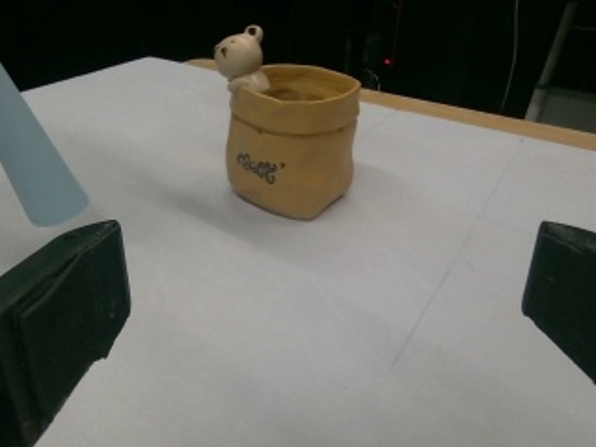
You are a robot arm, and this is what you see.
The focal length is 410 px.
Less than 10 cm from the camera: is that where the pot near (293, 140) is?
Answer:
no
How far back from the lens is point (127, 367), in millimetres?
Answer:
169
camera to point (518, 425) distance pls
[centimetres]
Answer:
15.0
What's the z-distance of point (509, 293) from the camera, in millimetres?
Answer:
205
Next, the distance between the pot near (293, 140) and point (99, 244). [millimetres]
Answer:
162
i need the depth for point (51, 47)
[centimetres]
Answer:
104.5
